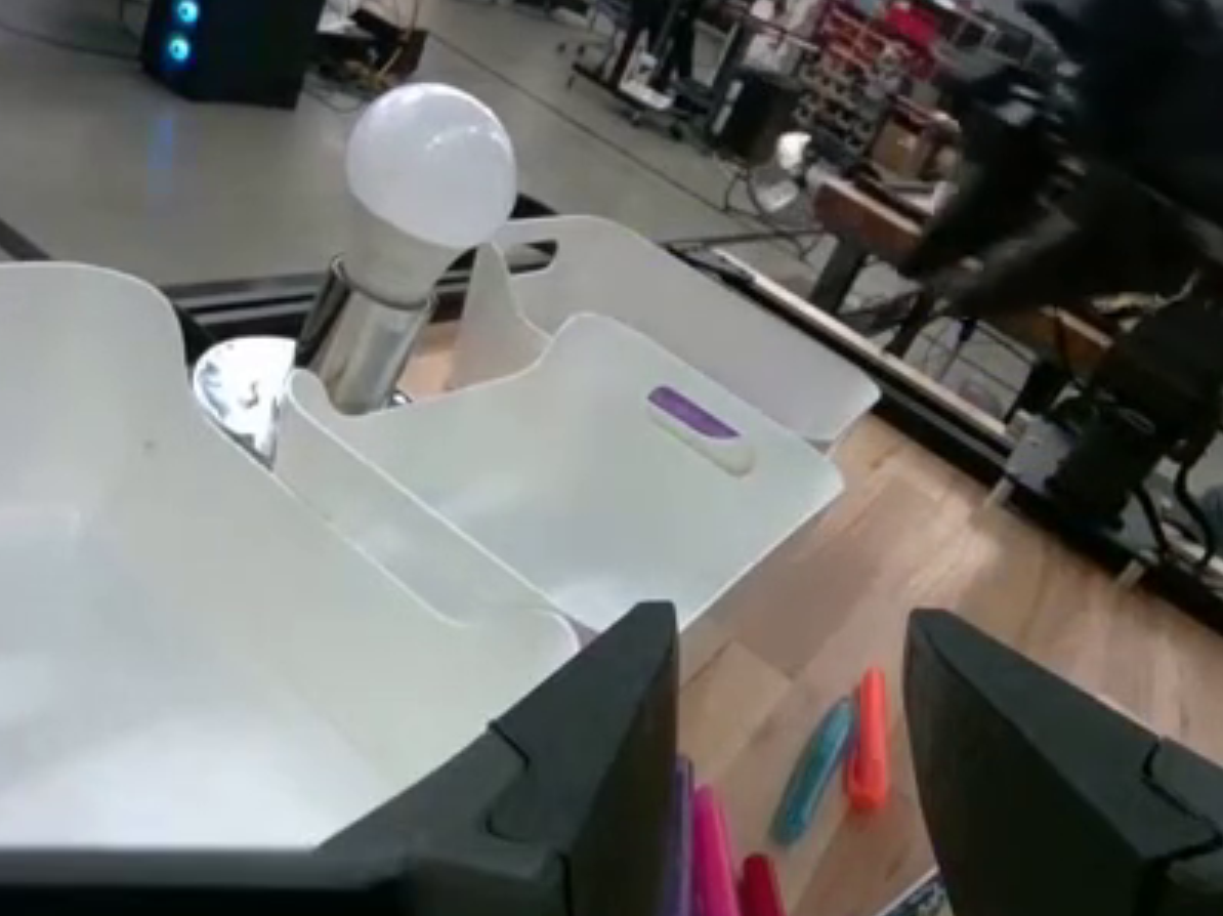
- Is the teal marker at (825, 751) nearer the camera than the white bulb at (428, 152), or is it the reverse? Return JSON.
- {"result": "white bulb"}
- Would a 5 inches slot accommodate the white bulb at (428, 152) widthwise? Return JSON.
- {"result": true}
